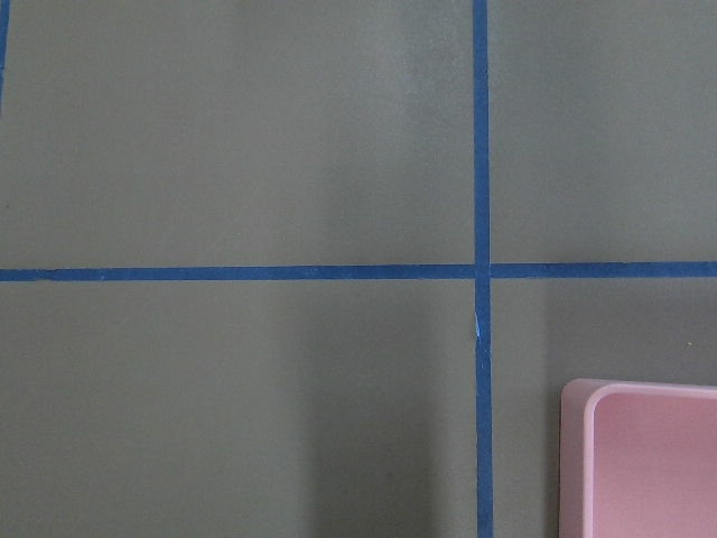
The scene depth at the spot at pixel [70, 367] is 15.9 inches.
The distance between the lens and the spot at pixel [182, 63] is 16.1 inches.
The distance separating the spot at pixel [324, 318] and the spot at pixel [447, 369] is roughly 3.7 inches.
The spot at pixel [324, 318] has a depth from the camera of 14.6 inches.
The camera sees the spot at pixel [401, 457] at a depth of 13.9 inches.
The spot at pixel [301, 382] lies at roughly 14.6 inches from the camera.
Straight-line distance, the spot at pixel [182, 63] to the spot at pixel [267, 370]: 9.8 inches.
The distance from the camera to the spot at pixel [267, 370] is 14.8 inches.
